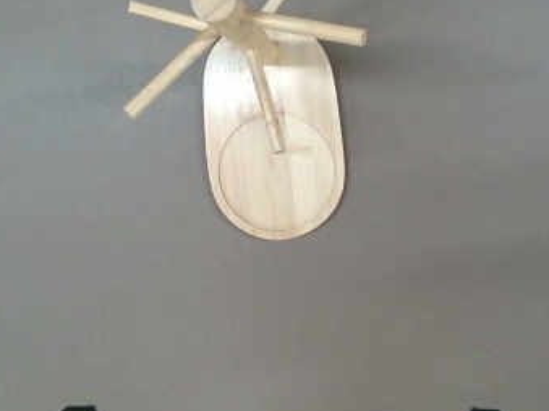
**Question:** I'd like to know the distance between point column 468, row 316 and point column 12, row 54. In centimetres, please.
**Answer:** 54.0

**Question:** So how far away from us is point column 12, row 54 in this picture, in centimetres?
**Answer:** 65.1

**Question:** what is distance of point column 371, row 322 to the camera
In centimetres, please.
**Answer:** 65.8

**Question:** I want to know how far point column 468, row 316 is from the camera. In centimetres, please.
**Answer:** 64.9

